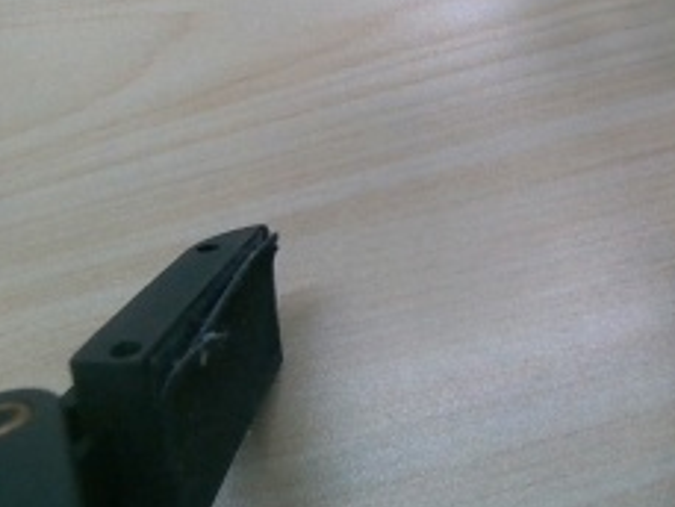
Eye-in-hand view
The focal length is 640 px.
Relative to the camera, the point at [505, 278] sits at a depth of 0.107 meters.
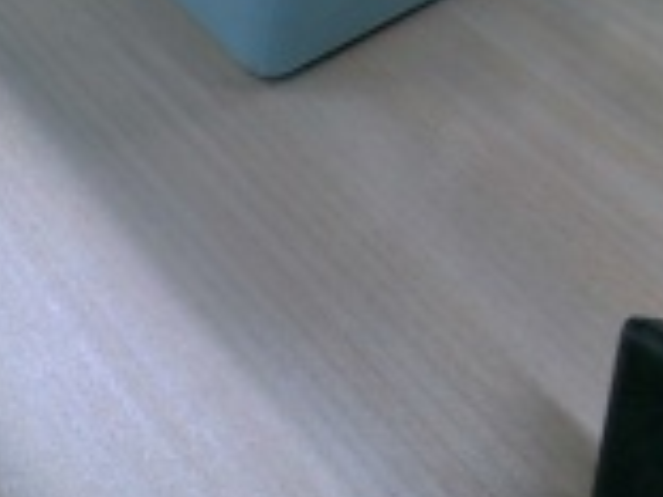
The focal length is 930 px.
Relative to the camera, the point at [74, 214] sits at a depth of 0.151 meters.
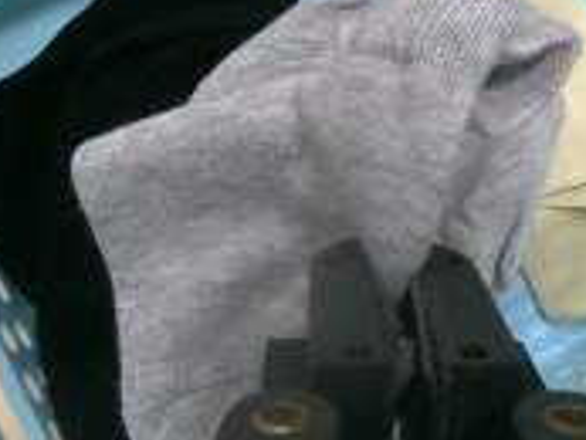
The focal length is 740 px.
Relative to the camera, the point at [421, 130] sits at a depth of 0.099 meters.
